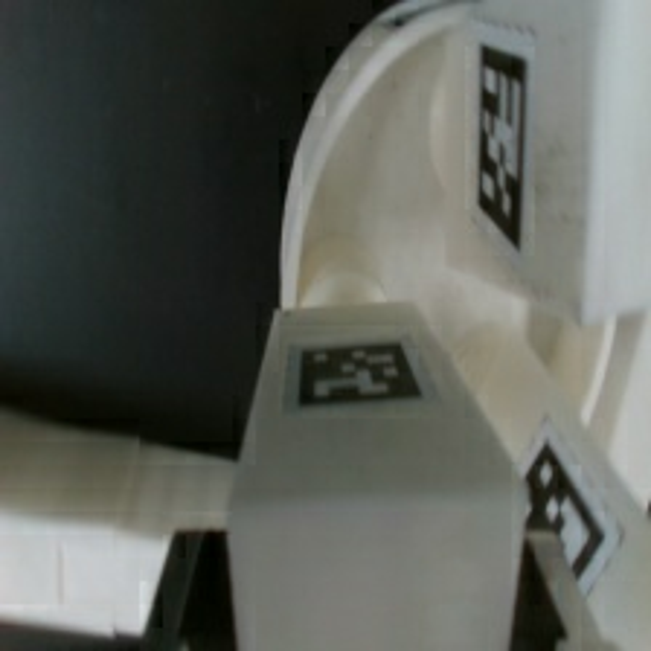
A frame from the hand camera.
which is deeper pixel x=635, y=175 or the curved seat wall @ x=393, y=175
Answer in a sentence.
I'd go with the curved seat wall @ x=393, y=175.
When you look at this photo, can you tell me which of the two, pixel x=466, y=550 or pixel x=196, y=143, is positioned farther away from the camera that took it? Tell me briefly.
Pixel x=196, y=143, I'd say.
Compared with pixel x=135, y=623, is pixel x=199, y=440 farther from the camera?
Yes.
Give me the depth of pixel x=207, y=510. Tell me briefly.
Somewhere near 15.8 centimetres.
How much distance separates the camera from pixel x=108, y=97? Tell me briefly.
14.2 centimetres or so.
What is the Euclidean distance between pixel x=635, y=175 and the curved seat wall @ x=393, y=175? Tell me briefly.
Approximately 8.0 centimetres.
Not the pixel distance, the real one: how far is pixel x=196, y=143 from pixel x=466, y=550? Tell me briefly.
Around 11.6 centimetres, point to point.
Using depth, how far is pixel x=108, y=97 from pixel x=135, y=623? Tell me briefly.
Approximately 9.2 centimetres.
